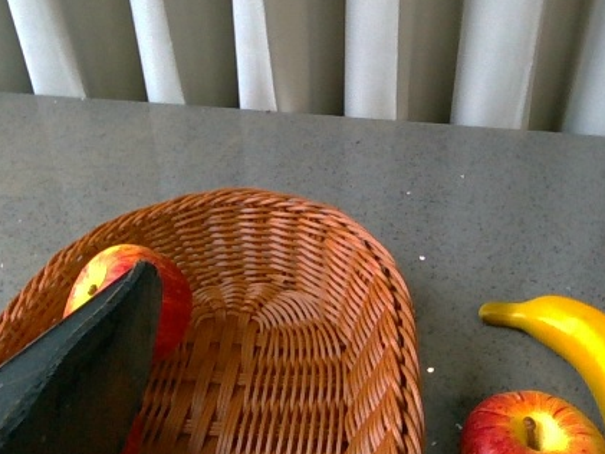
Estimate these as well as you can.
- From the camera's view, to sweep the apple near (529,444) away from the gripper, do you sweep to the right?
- yes
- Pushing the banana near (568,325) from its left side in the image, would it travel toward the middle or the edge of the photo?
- the edge
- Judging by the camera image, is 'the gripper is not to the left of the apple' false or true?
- false
